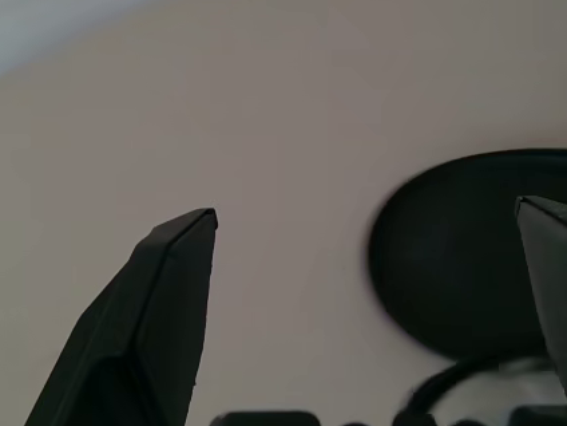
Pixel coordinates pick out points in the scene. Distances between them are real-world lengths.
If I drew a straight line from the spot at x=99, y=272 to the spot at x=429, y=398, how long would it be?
28.3 centimeters
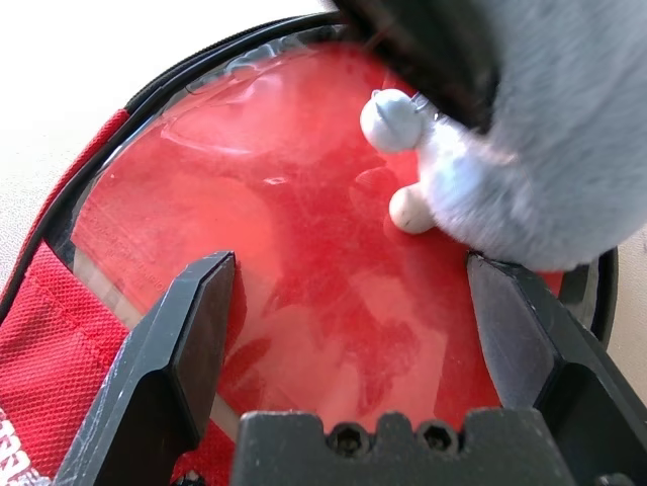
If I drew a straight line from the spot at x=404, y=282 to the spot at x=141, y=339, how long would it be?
8.0 centimeters
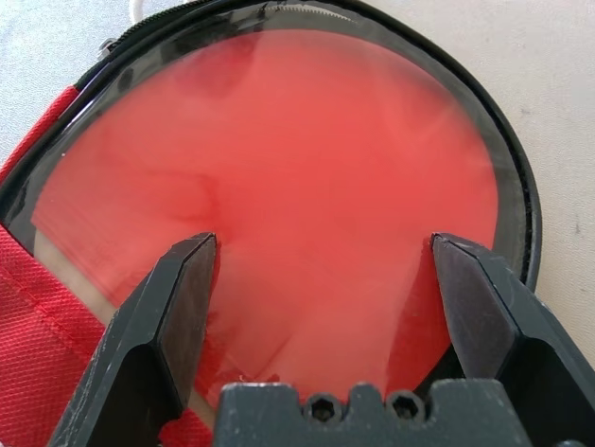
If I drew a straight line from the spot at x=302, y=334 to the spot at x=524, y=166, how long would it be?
10.1 centimeters
